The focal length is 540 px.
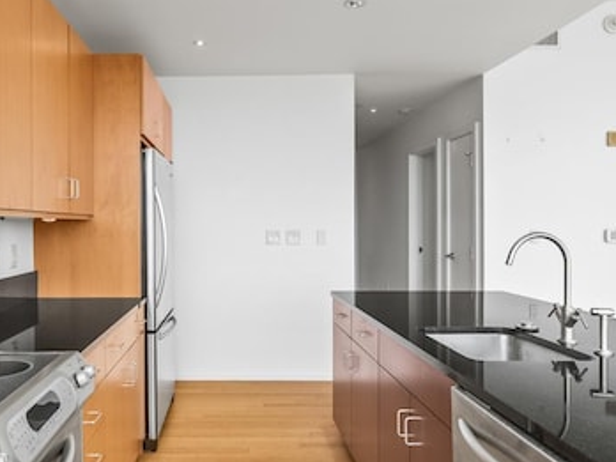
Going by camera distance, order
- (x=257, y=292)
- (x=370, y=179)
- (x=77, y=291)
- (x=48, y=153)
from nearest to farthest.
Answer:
1. (x=48, y=153)
2. (x=77, y=291)
3. (x=257, y=292)
4. (x=370, y=179)

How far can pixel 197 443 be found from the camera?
310cm

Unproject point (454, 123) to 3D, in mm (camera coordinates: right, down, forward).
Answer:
(1294, -988, 5257)

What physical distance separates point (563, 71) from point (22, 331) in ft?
14.6

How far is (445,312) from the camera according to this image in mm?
2473

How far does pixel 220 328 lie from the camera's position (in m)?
4.28

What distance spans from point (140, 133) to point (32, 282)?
103 centimetres

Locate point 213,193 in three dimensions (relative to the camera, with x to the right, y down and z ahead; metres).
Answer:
(-0.77, -0.30, 4.27)

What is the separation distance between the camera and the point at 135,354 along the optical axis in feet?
8.72

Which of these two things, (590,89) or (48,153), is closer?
(48,153)

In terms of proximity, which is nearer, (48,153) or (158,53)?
(48,153)

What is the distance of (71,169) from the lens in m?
2.47

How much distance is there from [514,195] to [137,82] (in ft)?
10.3

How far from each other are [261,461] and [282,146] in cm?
240

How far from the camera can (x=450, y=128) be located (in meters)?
5.33

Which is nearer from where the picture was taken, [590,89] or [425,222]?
[590,89]

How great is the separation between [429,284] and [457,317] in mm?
4012

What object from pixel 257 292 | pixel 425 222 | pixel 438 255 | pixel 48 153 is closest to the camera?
pixel 48 153

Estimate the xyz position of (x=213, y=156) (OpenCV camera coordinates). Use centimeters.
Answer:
(-77, -59, 427)

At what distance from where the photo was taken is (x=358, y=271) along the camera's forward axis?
348 inches

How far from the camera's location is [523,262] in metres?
4.68

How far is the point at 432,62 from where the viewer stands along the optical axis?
14.0 ft

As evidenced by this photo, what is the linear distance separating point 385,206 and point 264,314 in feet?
12.8
